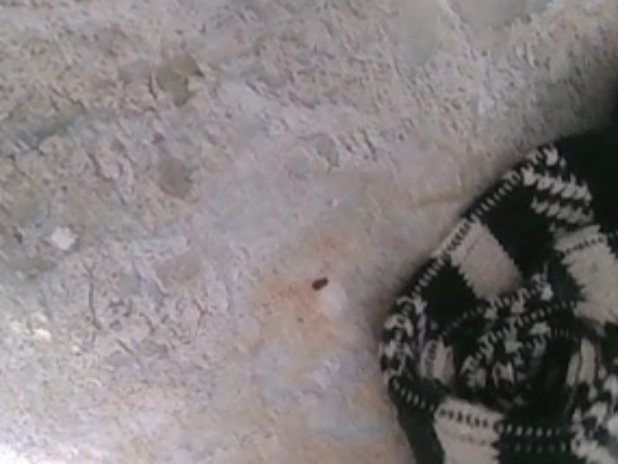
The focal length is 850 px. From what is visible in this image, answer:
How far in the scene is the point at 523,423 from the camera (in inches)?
4.81

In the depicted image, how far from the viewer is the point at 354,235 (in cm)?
13.3

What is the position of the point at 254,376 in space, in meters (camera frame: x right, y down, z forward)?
(-0.008, 0.022, 0.132)

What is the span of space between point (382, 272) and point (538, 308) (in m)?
0.025

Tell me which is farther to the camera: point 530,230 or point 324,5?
point 530,230

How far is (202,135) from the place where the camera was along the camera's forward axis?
114 millimetres

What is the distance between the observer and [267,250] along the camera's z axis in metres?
0.126

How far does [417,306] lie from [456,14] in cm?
4.7

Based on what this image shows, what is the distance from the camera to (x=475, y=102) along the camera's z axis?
13.7 cm

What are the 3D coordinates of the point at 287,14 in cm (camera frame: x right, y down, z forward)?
(-0.3, -2.9, 11.5)

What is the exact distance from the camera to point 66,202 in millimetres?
108

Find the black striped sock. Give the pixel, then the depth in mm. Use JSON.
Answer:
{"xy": [595, 365], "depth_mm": 124}

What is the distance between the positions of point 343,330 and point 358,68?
42mm

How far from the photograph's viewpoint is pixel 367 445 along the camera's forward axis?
0.149m

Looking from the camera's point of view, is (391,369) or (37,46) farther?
(391,369)

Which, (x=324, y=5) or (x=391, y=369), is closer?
(x=324, y=5)

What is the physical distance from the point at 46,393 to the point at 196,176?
0.117ft

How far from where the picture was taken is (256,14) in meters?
0.113
